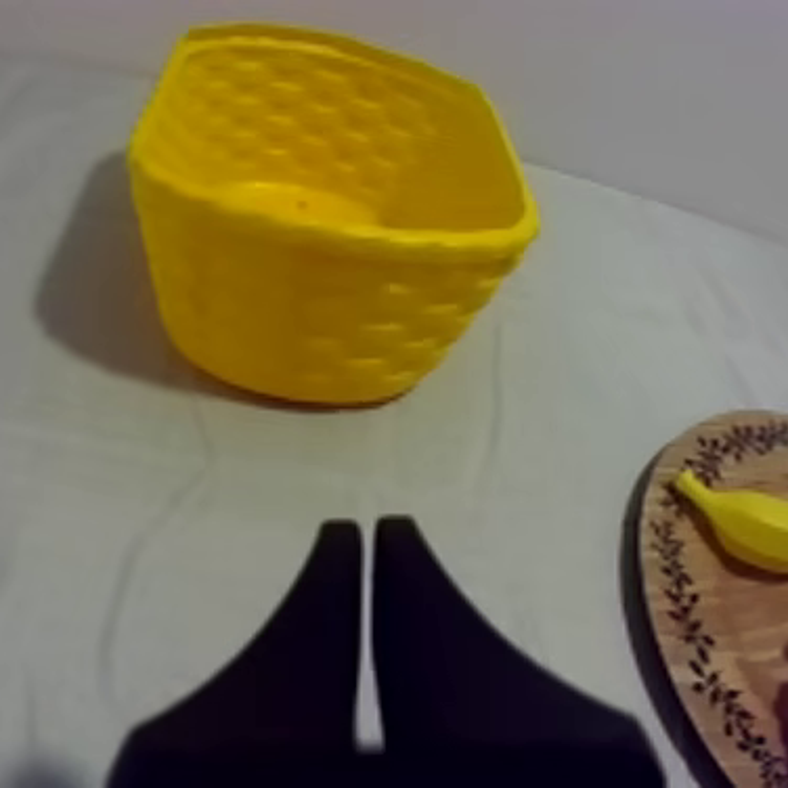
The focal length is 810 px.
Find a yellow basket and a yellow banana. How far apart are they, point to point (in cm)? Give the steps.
Yellow basket: pixel (286, 279), depth ~ 33.3 cm
Yellow banana: pixel (784, 535), depth ~ 37.4 cm
Gap in the image plane ~ 27.9 cm
Depth gap = 37.4 - 33.3 = 4.1 cm
Distance = sqrt(gap in the image plane**2 + depth gap**2) = sqrt(27.9**2 + 4.1**2) = 28.2 cm
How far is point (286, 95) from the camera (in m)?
0.492
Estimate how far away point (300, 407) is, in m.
0.407
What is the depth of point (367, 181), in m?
0.533
